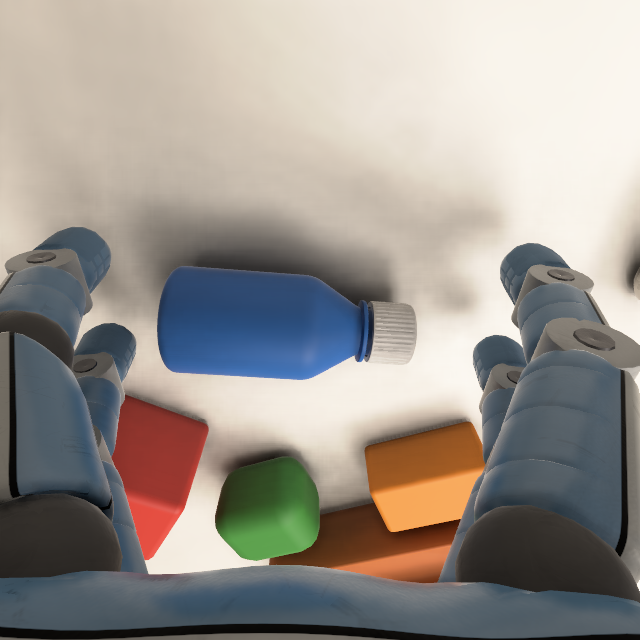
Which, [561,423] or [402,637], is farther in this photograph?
[561,423]

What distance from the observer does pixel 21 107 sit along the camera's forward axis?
0.398 feet

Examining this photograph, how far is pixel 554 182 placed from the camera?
0.442 ft

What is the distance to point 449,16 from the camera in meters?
0.11

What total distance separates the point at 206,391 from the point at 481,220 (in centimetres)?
14.6

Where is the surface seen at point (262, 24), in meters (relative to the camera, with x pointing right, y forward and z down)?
(-0.017, 0.110, -0.087)

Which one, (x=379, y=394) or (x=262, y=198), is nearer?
(x=262, y=198)

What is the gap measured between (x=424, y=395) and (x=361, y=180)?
0.11 meters

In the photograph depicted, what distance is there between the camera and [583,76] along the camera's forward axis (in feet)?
0.39

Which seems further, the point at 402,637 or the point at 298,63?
the point at 298,63

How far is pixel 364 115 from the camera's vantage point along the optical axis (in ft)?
0.40

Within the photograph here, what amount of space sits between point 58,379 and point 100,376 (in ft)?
0.19

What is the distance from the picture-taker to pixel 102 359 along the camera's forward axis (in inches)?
4.81

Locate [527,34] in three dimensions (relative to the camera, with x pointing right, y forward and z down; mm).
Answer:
(62, 112, -85)

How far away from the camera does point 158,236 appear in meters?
0.14

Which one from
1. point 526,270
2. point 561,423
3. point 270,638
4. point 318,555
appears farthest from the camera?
point 318,555

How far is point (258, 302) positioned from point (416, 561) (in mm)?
252

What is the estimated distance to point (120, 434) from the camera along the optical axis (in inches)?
6.63

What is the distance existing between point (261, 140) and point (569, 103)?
101 millimetres

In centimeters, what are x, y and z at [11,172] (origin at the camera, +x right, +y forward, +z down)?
(-10.9, 13.2, -5.2)

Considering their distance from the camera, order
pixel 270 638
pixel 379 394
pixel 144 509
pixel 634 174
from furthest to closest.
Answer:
pixel 379 394 → pixel 144 509 → pixel 634 174 → pixel 270 638

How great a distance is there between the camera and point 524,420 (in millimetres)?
59

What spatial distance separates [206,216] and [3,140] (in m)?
0.07
